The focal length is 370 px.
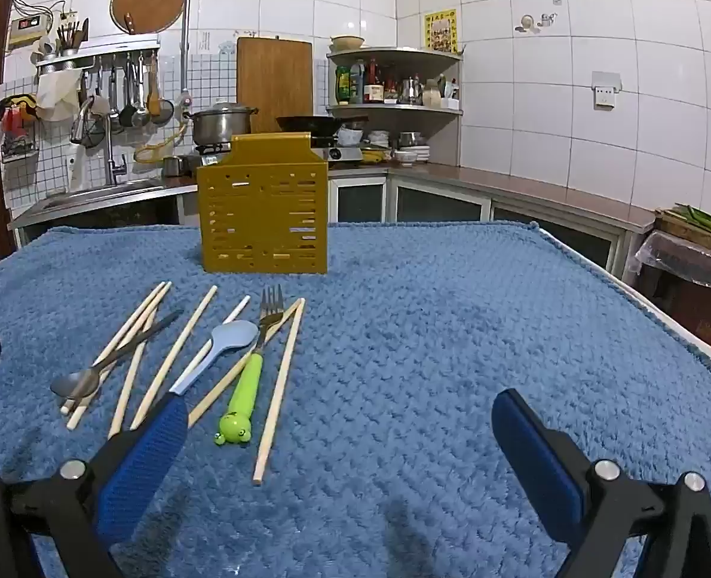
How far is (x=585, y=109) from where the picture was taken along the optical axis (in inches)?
49.45

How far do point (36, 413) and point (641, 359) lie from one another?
51.7 cm

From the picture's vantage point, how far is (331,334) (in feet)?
1.013

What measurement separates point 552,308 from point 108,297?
50.0 centimetres

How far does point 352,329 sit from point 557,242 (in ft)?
1.558

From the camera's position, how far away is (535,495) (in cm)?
7.4

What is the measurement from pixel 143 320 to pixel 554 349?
1.234 ft

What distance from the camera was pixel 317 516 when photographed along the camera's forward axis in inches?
6.10

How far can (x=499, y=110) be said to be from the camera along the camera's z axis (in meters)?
1.619

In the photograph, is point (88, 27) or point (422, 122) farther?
point (422, 122)

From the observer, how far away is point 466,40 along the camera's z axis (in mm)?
1621

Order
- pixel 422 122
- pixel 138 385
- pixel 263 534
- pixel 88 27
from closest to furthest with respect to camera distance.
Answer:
pixel 263 534
pixel 138 385
pixel 88 27
pixel 422 122

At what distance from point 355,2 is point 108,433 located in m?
2.409

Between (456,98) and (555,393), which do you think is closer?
(555,393)

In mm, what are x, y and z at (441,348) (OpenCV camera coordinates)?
(71, 49, 297)

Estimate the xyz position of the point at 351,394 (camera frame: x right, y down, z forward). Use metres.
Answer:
(-0.003, 0.071, 0.242)

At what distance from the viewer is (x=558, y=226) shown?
1.044 metres

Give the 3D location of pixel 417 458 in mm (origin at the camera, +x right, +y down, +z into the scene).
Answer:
(36, 96, 192)

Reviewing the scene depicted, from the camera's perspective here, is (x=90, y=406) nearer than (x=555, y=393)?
Yes

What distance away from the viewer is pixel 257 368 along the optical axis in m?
0.247

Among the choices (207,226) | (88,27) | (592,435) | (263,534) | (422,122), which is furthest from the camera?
(422,122)

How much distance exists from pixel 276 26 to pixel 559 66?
1.431 metres

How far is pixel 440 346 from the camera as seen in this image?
30.1cm
